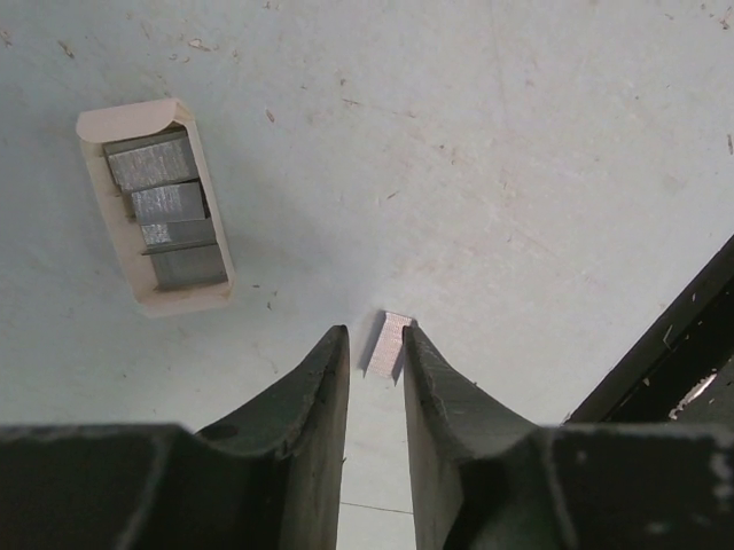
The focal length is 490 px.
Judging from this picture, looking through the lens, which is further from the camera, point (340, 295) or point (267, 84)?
point (340, 295)

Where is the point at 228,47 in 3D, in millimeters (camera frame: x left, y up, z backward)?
(42, 70, -151)

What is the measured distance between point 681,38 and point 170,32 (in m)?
0.16

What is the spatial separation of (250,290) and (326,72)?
0.256 ft

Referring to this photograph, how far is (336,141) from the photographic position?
0.529 ft

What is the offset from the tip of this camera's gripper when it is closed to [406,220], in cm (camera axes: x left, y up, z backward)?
(-1.1, 3.7, -2.1)

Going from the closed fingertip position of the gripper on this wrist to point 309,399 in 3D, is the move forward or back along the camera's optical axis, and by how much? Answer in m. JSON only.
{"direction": "back", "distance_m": 0.061}

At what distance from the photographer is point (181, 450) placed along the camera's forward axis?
3.4 centimetres

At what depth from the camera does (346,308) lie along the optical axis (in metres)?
0.18

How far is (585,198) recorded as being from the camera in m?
0.17

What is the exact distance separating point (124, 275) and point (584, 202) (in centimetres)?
16.3

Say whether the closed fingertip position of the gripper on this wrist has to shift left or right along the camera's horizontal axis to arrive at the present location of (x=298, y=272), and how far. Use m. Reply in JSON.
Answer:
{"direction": "left", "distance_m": 0.026}

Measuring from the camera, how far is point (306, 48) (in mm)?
152

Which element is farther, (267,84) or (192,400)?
(192,400)

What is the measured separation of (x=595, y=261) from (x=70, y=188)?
7.22 inches

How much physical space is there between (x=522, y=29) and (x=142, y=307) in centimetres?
15.0

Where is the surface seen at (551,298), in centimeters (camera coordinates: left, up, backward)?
(-6.9, -0.9, -18.2)

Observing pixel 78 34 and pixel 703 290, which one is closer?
pixel 78 34

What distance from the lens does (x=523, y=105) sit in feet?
0.52

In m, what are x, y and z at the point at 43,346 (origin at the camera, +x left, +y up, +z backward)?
(0.119, -0.026, -0.182)

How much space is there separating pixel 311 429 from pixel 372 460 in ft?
0.46

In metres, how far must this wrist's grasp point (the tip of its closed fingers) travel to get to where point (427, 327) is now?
0.04

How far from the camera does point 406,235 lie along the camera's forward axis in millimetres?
172

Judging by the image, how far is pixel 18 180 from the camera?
163 millimetres

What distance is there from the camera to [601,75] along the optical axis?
0.16 metres
